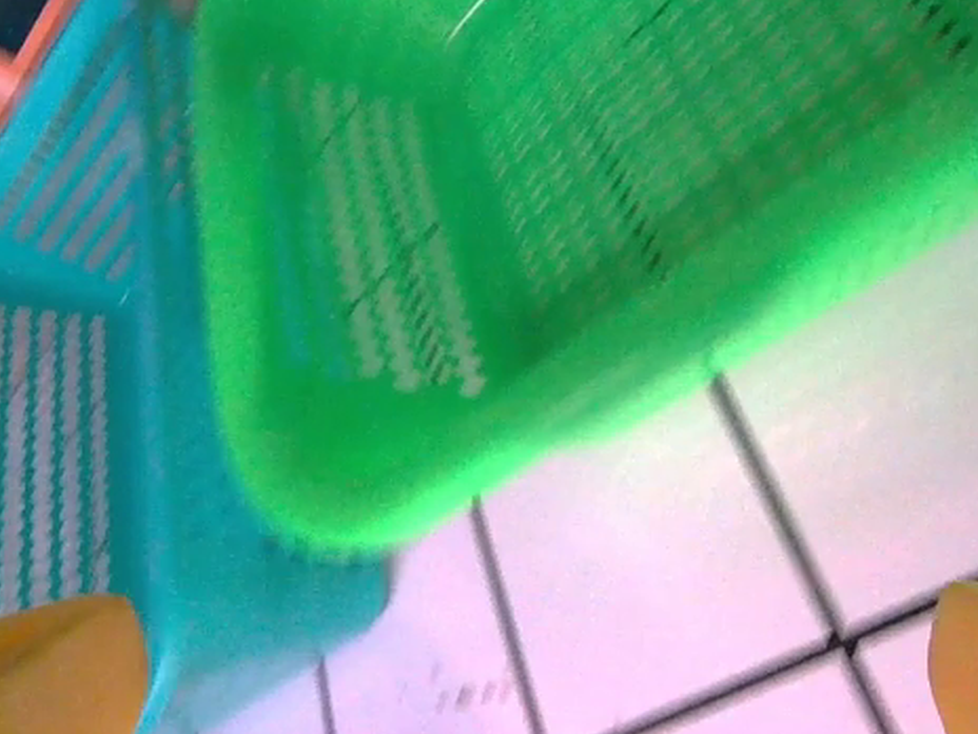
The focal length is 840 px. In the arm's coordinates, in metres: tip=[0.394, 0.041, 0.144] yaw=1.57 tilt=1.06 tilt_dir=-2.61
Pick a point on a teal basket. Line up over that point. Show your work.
Teal basket: pixel (66, 475)
Going straight down, the gripper lands at: (938, 643)
Error right in the picture: about -0.417 m
Error up in the picture: about 0.095 m
Picture right, in the arm's axes = (cos(yaw), sin(yaw)) = (cos(1.57), sin(1.57)) = (0.001, 1.000)
Picture up, in the arm's axes = (-sin(yaw), cos(yaw)) = (-1.000, 0.001)
Move = error right * picture right + error up * picture up = -0.417 * (0.001, 1.000) + 0.095 * (-1.000, 0.001) = (-0.095, -0.417) m
New position = tip + move = (0.394, 0.041) + (-0.095, -0.417) = (0.299, -0.376) m
Distance to move = sqrt((-0.095)^2 + (-0.417)^2) = 0.428 m
Already lined up (within 0.02 m)? 0.428 >= 0.02, so no
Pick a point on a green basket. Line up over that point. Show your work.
Green basket: pixel (578, 98)
Going straight down, the gripper lands at: (938, 643)
Error right in the picture: about -0.084 m
Error up in the picture: about 0.185 m
Picture right, in the arm's axes = (cos(yaw), sin(yaw)) = (cos(1.57), sin(1.57)) = (0.001, 1.000)
Picture up, in the arm's axes = (-sin(yaw), cos(yaw)) = (-1.000, 0.001)
Move = error right * picture right + error up * picture up = -0.084 * (0.001, 1.000) + 0.185 * (-1.000, 0.001) = (-0.185, -0.084) m
New position = tip + move = (0.394, 0.041) + (-0.185, -0.084) = (0.209, -0.043) m
Distance to move = sqrt((-0.185)^2 + (-0.084)^2) = 0.203 m
Already lined up (within 0.02 m)? 0.203 >= 0.02, so no
